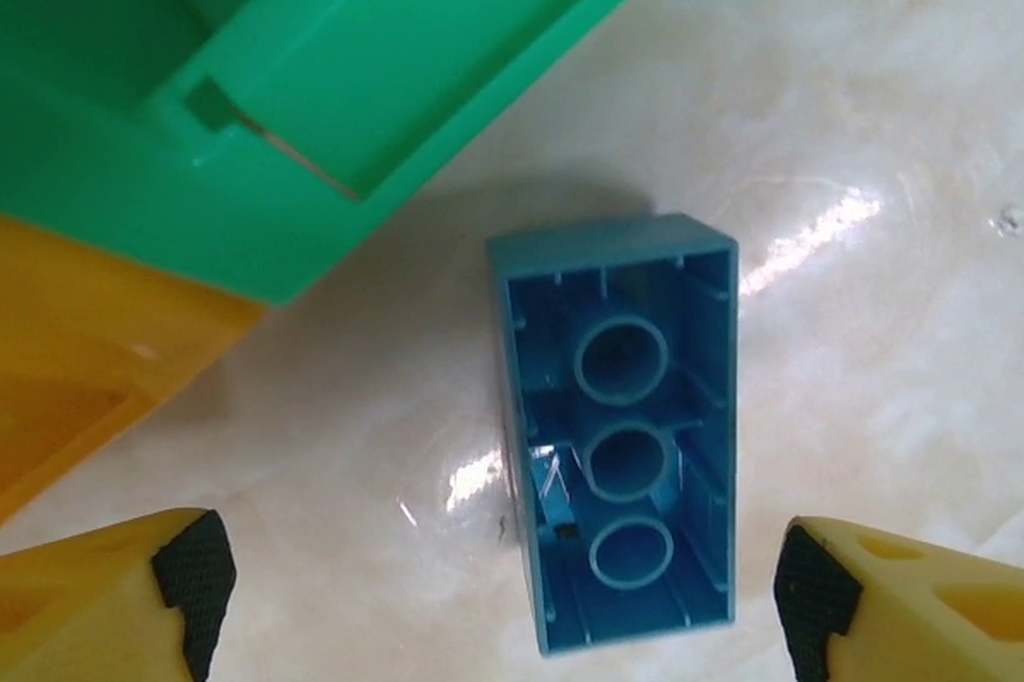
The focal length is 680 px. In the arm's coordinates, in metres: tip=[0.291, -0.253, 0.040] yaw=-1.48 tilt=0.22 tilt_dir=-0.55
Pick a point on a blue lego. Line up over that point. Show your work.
Blue lego: at (619, 484)
Where the gripper would land: (482, 453)
Error right in the picture: about 0.019 m
Error up in the picture: about 0.005 m (measured parallel to the ground, though from here the point appears below the landing spot)
Picture right, in the arm's axes = (cos(yaw), sin(yaw)) = (cos(-1.48), sin(-1.48)) = (0.091, -0.996)
Picture up, in the arm's axes = (-sin(yaw), cos(yaw)) = (0.996, 0.091)
Move = error right * picture right + error up * picture up = 0.019 * (0.091, -0.996) + 0.005 * (0.996, 0.091) = (0.007, -0.018) m
New position = tip + move = (0.291, -0.253) + (0.007, -0.018) = (0.298, -0.271) m
Distance to move = sqrt(0.007^2 + (-0.018)^2) = 0.019 m
Already lined up (within 0.02 m)? 0.019 < 0.02, so yes
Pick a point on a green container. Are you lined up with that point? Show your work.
Green container: at (388, 40)
Where the gripper would land: (482, 453)
Error right in the picture: about -0.012 m
Error up in the picture: about 0.064 m
Picture right, in the arm's axes = (cos(yaw), sin(yaw)) = (cos(-1.48), sin(-1.48)) = (0.091, -0.996)
Picture up, in the arm's axes = (-sin(yaw), cos(yaw)) = (0.996, 0.091)
Move = error right * picture right + error up * picture up = -0.012 * (0.091, -0.996) + 0.064 * (0.996, 0.091) = (0.063, 0.018) m
New position = tip + move = (0.291, -0.253) + (0.063, 0.018) = (0.354, -0.235) m
Distance to move = sqrt(0.063^2 + 0.018^2) = 0.066 m
Lined up (within 0.02 m)? 0.066 >= 0.02, so no
